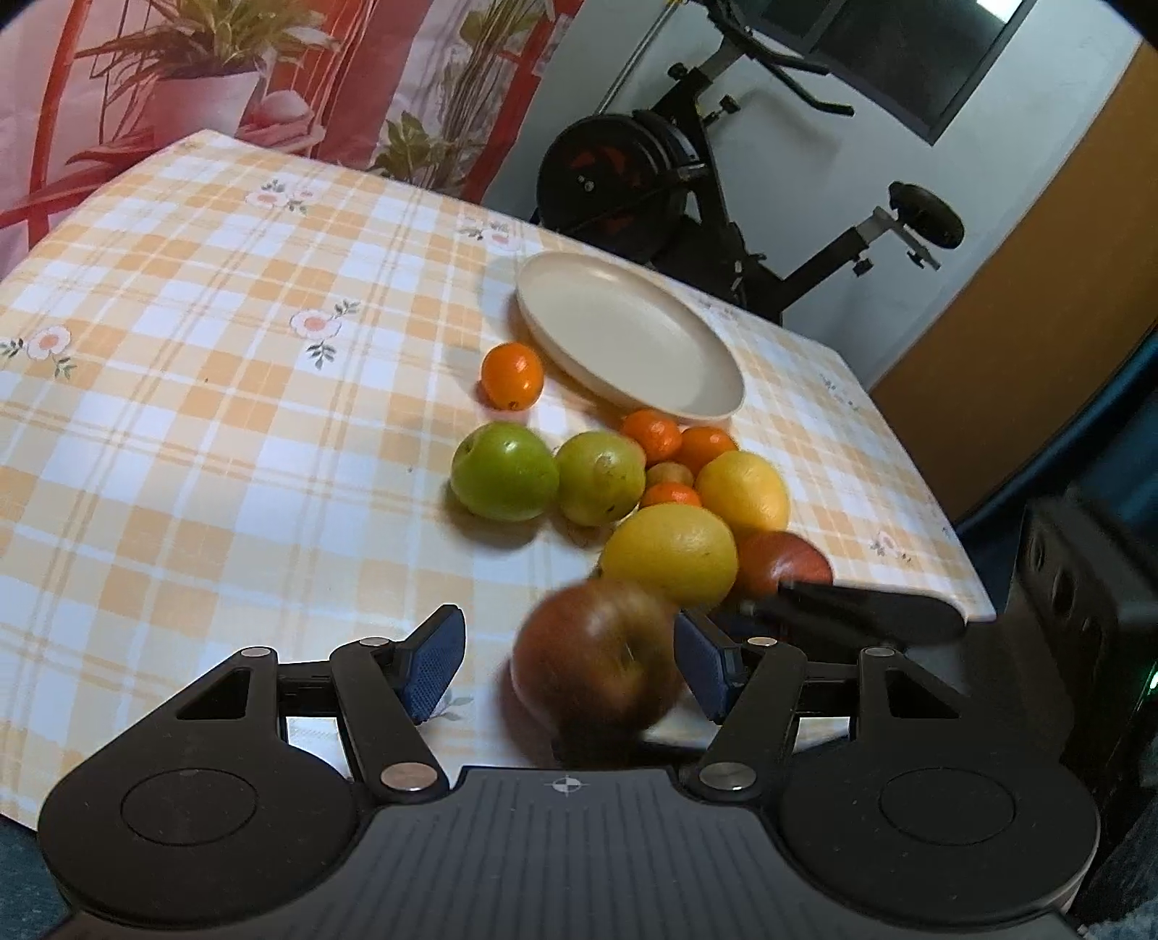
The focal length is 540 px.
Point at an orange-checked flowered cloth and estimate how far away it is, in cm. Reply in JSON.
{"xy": [247, 344], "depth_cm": 24.7}
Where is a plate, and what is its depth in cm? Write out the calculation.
Pixel: (624, 338)
Edges: (518, 273), (738, 407)
Span in pixels = √((738 - 518)² + (407 - 273)²) = 258 px
Real span ≈ 19.1 cm
Depth = focal length × real span / span in pixels = 540 × 19.1 / 258 = 40.0 cm
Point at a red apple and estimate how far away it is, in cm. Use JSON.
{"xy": [593, 661], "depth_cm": 16.2}
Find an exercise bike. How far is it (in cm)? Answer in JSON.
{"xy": [616, 178], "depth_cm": 127.6}
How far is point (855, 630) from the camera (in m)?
0.184
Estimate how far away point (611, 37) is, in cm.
118.5
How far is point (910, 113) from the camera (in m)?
1.026
